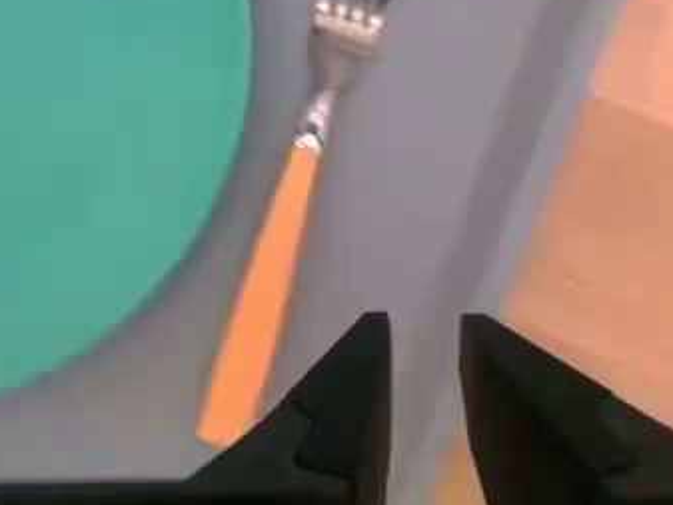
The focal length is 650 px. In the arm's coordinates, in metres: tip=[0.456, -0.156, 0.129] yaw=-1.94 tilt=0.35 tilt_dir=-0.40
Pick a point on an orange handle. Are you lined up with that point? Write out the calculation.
Orange handle: pixel (240, 372)
Where the gripper would land: (396, 281)
Gap right in the picture ≈ -0.056 m
Gap up in the picture ≈ -0.031 m
Picture right, in the arm's axes = (cos(yaw), sin(yaw)) = (cos(-1.94), sin(-1.94)) = (-0.361, -0.933)
Picture up, in the arm's axes = (-sin(yaw), cos(yaw)) = (0.933, -0.361)
Move = gap right × picture right + gap up × picture up = -0.056 × (-0.361, -0.933) + (-0.031) × (0.933, -0.361) = (-0.009, 0.063) m
Goal = tip + move = (0.456, -0.156) + (-0.009, 0.063) = (0.447, -0.093) m
Length of the move = √((-0.009)² + 0.063²) = 0.064 m
Lined up (within 0.02 m)? 0.064 ≥ 0.02, so no
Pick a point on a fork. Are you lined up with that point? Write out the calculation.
Fork: pixel (346, 24)
Where the gripper would land: (396, 281)
Gap right in the picture ≈ -0.019 m
Gap up in the picture ≈ 0.096 m
Picture right, in the arm's axes = (cos(yaw), sin(yaw)) = (cos(-1.94), sin(-1.94)) = (-0.361, -0.933)
Picture up, in the arm's axes = (-sin(yaw), cos(yaw)) = (0.933, -0.361)
Move = gap right × picture right + gap up × picture up = -0.019 × (-0.361, -0.933) + 0.096 × (0.933, -0.361) = (0.096, -0.017) m
Goal = tip + move = (0.456, -0.156) + (0.096, -0.017) = (0.552, -0.173) m
Length of the move = √(0.096² + (-0.017)²) = 0.097 m
Lined up (within 0.02 m)? 0.097 ≥ 0.02, so no
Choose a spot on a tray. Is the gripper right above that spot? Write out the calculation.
Tray: pixel (458, 116)
Where the gripper would land: (396, 281)
Gap right in the picture ≈ 0.023 m
Gap up in the picture ≈ 0.063 m
Picture right, in the arm's axes = (cos(yaw), sin(yaw)) = (cos(-1.94), sin(-1.94)) = (-0.361, -0.933)
Picture up, in the arm's axes = (-sin(yaw), cos(yaw)) = (0.933, -0.361)
Move = gap right × picture right + gap up × picture up = 0.023 × (-0.361, -0.933) + 0.063 × (0.933, -0.361) = (0.050, -0.044) m
Goal = tip + move = (0.456, -0.156) + (0.050, -0.044) = (0.506, -0.200) m
Length of the move = √(0.050² + (-0.044)²) = 0.067 m
Lined up (within 0.02 m)? 0.067 ≥ 0.02, so no
